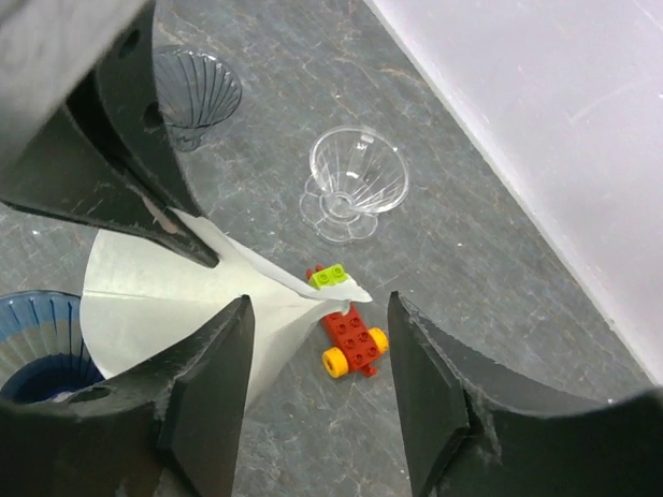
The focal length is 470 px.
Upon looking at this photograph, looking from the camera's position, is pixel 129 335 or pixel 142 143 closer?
pixel 142 143

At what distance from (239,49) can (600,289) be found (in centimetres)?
55.8

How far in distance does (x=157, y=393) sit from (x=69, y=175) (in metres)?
0.061

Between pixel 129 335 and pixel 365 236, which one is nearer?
pixel 129 335

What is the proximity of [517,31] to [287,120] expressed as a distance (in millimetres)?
305

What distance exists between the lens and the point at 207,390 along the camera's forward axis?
0.089 metres

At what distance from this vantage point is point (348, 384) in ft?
1.472

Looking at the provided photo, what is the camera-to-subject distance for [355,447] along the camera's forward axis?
0.424m

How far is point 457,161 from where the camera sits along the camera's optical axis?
0.629 meters

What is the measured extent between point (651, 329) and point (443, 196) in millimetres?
292

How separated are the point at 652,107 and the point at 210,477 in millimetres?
565

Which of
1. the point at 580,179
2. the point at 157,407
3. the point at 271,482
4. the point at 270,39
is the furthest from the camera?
the point at 270,39

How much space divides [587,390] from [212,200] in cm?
46.7

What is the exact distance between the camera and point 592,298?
22.94 inches

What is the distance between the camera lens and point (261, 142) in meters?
0.553

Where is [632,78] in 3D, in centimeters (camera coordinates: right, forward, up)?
(31.6, 49.0, 17.8)

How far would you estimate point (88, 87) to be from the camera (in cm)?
9.9

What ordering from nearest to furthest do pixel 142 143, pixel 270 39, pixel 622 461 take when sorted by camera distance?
1. pixel 622 461
2. pixel 142 143
3. pixel 270 39

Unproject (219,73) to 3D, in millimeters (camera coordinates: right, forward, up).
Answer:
(-117, 485, 183)

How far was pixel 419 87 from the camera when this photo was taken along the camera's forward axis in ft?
2.220

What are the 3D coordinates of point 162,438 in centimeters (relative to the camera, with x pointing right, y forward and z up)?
(-2.4, 6.5, -2.7)

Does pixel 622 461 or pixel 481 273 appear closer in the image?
pixel 622 461

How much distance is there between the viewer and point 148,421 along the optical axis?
0.061m
